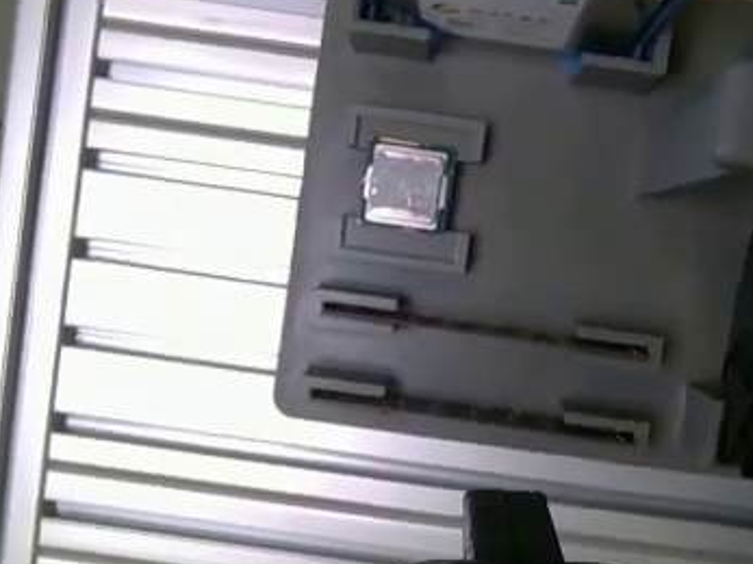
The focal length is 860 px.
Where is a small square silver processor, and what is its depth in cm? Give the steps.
Pixel: (406, 189)
Opposite edges: (363, 180), (449, 192)
Apparent size = √((449 - 363)² + (192 - 180)²) = 87 px
True size ≈ 3.6 cm
Distance from the camera = focal length · true size / apparent size = 860 · 3.6 / 87 = 35.6 cm
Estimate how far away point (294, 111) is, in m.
0.37
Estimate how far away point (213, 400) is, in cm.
37.8
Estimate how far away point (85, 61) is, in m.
0.37
